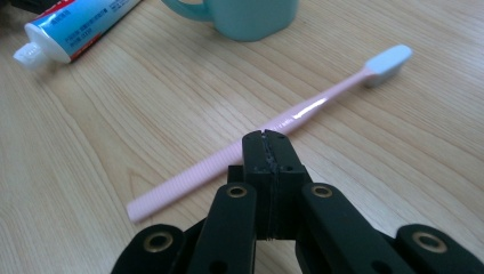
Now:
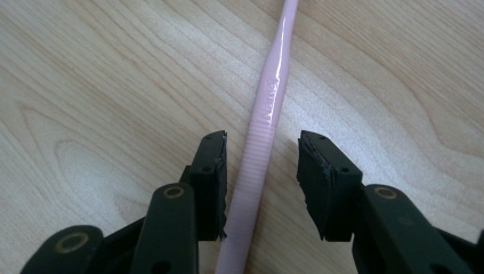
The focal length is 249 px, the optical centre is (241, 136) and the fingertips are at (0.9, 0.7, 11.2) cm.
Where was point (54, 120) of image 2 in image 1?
[155, 186]
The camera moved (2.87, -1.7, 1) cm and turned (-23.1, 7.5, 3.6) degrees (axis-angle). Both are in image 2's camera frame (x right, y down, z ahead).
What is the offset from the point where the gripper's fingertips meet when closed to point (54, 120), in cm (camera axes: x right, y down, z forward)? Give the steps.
Match in image 1: (155, 186)
Lens distortion: small
With the camera's turn undone = (155, 186) rotated by (23.1, -7.5, -3.6) degrees = (117, 91)
Parallax in x = 117 - 54 = 63 px
Pixels from centre = 117 - 241 = -124 px
Depth = (focal length * move right - pixels from centre * move ahead) / parallax = (249 * 2.87 - (-124) * 1) / 63 = (714.63 - (-124)) / 63 = 838.63 / 63 = 13.3 cm
Right of the camera = (x - centre x) * depth / focal length = (54 - 241) * 13.3 / 249 = -10.0 cm
Down from the camera = (y - centre y) * depth / focal length = (120 - 136) * 13.3 / 249 = -0.9 cm
Offset = (right, down, depth) - fingertips = (-10.0, -0.9, 13.3) - (0.9, 0.7, 11.2) = (-10.9, -1.6, 2.1) cm
Would the fingertips close on that exact spot? no
